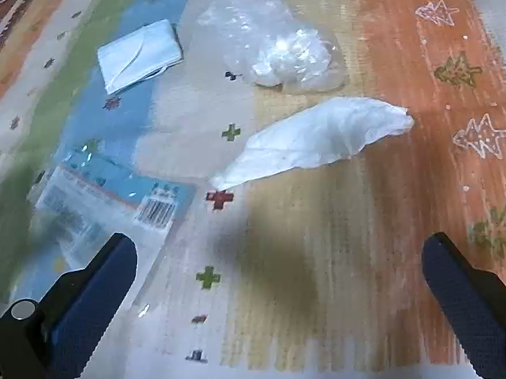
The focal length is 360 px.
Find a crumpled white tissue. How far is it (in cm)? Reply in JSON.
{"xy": [322, 141], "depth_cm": 22.8}
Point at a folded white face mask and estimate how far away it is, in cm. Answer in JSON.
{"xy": [140, 54], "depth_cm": 34.9}
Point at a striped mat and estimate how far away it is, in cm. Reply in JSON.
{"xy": [502, 51], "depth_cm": 25.3}
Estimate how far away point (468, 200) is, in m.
0.20
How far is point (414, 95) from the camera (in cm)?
25.5
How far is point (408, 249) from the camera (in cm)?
19.7
